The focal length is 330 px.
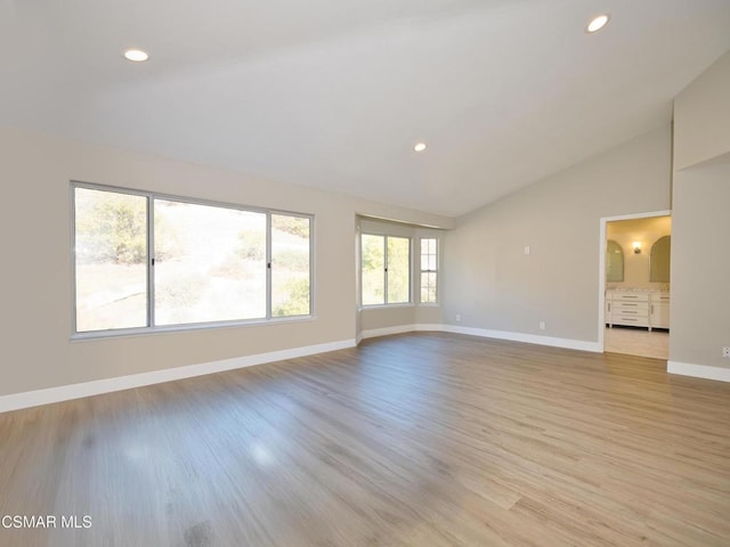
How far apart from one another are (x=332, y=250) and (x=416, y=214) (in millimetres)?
2067

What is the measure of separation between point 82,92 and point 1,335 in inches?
88.1

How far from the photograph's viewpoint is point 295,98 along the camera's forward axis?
3184mm

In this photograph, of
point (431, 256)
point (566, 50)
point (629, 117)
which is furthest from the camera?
point (431, 256)

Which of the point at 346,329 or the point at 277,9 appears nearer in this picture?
the point at 277,9

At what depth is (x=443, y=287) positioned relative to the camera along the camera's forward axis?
7.46 meters

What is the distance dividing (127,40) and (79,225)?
1997 millimetres

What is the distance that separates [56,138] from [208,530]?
3722mm

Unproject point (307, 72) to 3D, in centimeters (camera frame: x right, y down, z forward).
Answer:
(-50, -175, 287)

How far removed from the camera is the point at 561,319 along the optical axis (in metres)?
5.79

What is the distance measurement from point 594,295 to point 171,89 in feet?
20.7

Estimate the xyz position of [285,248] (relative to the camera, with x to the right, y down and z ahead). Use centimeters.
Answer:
(-118, -37, 494)

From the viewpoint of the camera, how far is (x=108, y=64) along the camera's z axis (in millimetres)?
2494

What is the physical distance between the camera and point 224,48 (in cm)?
249

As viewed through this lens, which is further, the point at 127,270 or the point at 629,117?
the point at 629,117

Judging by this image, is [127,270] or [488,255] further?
[488,255]

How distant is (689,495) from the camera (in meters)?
1.85

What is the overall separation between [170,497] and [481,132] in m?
4.70

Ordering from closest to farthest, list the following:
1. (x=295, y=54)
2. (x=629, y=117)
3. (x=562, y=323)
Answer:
(x=295, y=54) < (x=629, y=117) < (x=562, y=323)

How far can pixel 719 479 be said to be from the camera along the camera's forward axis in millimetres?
1993

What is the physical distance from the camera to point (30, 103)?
109 inches

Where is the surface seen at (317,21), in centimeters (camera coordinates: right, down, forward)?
(-34, -182, 238)

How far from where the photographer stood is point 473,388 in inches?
143
